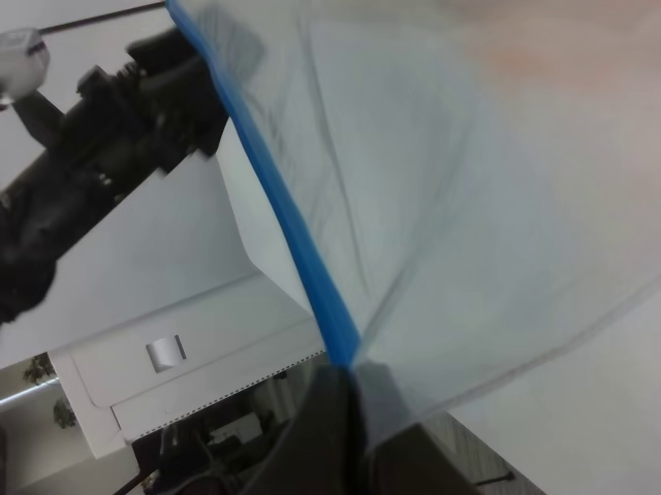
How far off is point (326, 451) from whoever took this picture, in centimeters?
Around 8.6 cm.
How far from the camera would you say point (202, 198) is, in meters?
Around 0.811 m.
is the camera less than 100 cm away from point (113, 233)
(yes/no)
Yes.
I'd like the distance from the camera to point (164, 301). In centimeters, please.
Around 86.7 cm.
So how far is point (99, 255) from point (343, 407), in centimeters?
Around 75.7 cm.
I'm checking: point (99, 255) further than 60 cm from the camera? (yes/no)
Yes.
